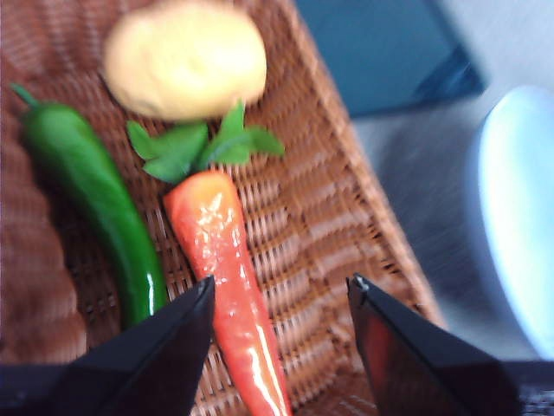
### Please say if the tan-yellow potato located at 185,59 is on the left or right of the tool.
Left.

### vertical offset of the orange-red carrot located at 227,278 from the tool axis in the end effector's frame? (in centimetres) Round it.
3 cm down.

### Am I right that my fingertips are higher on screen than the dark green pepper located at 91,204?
No.

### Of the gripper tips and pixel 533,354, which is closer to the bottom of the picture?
Pixel 533,354.

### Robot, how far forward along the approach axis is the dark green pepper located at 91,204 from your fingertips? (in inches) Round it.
About 3 in.

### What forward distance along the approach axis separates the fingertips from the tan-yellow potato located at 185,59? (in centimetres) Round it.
About 11 cm.

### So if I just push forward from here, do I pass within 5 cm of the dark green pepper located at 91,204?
No.

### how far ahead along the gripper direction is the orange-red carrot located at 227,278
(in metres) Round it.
About 0.06 m.

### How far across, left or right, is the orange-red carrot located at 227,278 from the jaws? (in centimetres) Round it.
3 cm left.

